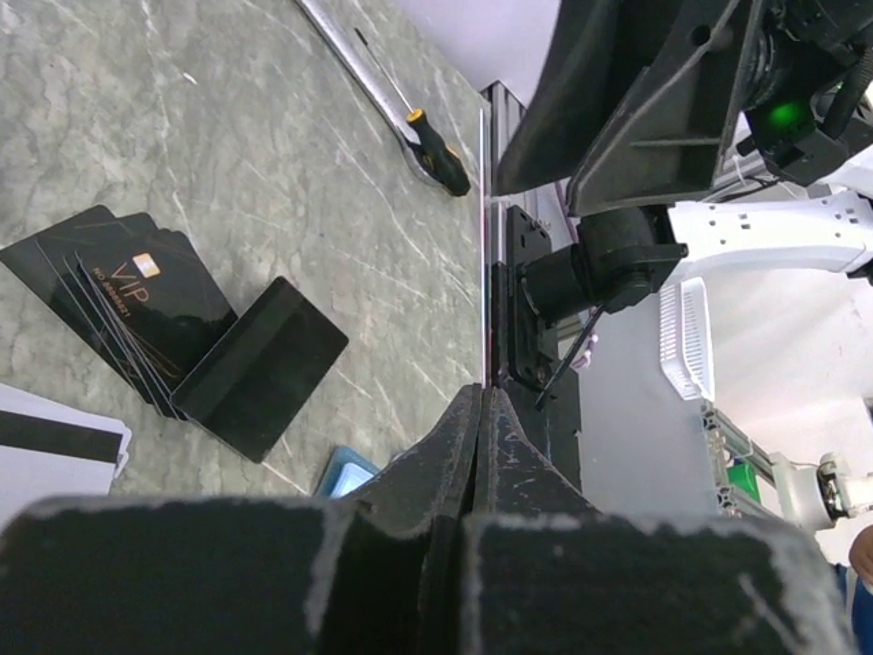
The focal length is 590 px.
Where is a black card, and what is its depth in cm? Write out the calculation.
Pixel: (160, 289)
Edges: (127, 242), (201, 358)
Apparent size = √((201 - 127)² + (358 - 242)²) = 138 px
Physical size ≈ 6.5 cm
Distance = focal length × physical size / apparent size = 590 × 6.5 / 138 = 27.8 cm
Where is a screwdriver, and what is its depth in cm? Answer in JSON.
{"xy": [437, 157], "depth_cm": 50.2}
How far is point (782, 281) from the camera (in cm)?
147.5
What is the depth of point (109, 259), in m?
0.269
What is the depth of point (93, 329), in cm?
25.5
